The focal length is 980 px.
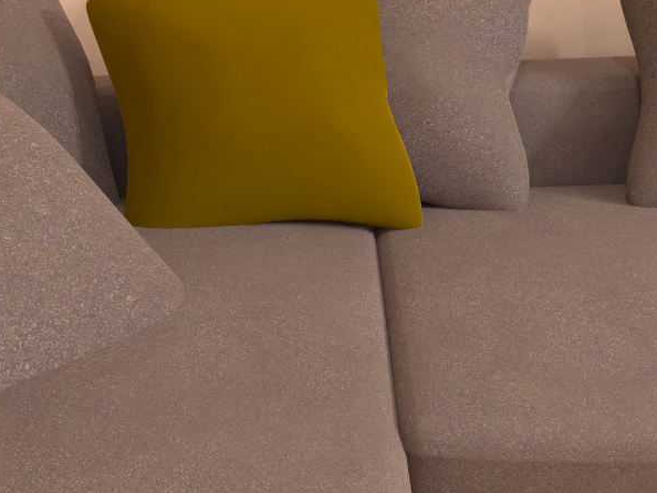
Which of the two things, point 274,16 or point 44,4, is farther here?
point 44,4

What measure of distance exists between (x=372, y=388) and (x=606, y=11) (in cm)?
151

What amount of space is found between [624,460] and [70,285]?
2.40ft

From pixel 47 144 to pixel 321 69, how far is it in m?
0.56

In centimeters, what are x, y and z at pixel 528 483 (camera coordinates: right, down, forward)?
(24, 28, 118)

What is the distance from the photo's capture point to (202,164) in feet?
5.76

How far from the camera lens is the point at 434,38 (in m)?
1.89

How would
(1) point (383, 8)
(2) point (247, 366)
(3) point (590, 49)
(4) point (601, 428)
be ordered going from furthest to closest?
(3) point (590, 49) → (1) point (383, 8) → (2) point (247, 366) → (4) point (601, 428)

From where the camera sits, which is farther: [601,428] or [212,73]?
[212,73]

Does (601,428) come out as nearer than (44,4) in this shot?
Yes

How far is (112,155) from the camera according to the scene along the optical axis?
2.07 metres

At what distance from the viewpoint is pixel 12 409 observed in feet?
3.80

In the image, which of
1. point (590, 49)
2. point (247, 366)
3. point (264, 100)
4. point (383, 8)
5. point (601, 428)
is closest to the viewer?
point (601, 428)

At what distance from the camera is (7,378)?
3.96ft

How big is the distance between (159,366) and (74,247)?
211 millimetres

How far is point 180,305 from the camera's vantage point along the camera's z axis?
56.5 inches

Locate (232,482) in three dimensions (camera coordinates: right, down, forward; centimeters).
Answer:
(-10, 25, 104)

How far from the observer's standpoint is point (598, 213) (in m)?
1.83

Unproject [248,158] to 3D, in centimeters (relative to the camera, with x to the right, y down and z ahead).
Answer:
(-14, -16, 175)

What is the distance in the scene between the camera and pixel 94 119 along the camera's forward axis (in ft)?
6.50

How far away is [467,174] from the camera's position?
74.2 inches

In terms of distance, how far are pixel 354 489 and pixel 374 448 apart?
9 cm

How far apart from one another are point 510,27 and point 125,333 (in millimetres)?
1037
